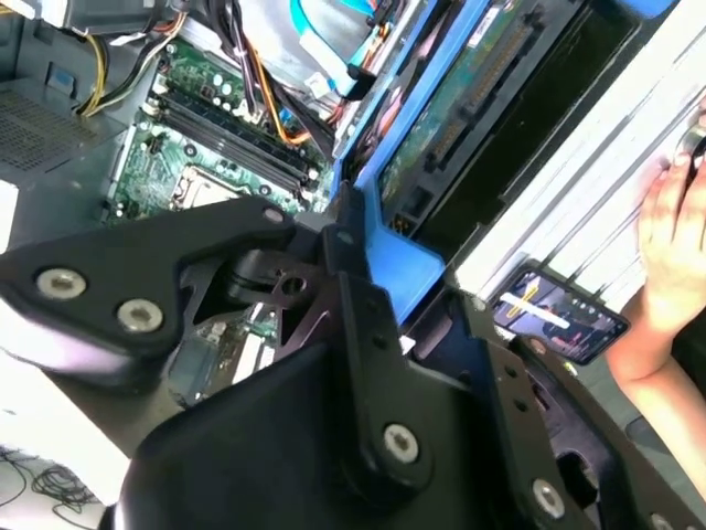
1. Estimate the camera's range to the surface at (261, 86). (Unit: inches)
It's 12.4 inches away.
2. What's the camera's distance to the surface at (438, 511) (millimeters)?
It's roughly 64 millimeters from the lens.
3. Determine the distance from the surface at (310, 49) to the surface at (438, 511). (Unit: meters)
Straight line: 0.184 meters.
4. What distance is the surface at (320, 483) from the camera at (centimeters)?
It's roughly 6.1 centimeters from the lens.
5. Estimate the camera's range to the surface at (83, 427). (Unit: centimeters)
6.1 centimeters, roughly.
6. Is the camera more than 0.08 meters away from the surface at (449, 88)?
yep
